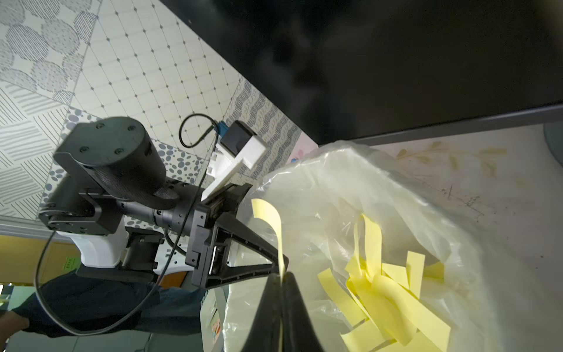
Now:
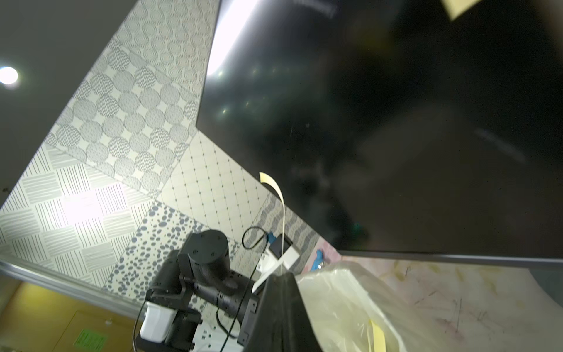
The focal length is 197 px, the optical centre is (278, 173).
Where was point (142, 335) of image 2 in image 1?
[86, 264]
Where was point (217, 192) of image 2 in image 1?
[161, 95]
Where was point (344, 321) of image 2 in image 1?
[328, 221]
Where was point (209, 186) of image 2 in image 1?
[148, 85]
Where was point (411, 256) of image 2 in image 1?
[429, 131]
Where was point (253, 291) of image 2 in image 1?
[202, 201]
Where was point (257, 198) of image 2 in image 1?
[217, 103]
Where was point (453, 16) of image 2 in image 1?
out of view
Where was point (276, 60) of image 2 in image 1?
out of view
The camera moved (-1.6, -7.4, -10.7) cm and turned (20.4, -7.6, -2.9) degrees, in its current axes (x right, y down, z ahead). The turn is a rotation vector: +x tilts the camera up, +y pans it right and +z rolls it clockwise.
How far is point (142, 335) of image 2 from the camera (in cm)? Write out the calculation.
Same point in image 1: (86, 264)
Lens distortion: small, but non-square pixels can throw off triangulation
Depth ≈ 42.2 cm
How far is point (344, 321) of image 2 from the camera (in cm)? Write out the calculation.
Same point in image 1: (328, 221)
Lens distortion: small, but non-square pixels can throw off triangulation
Depth ≈ 31.0 cm
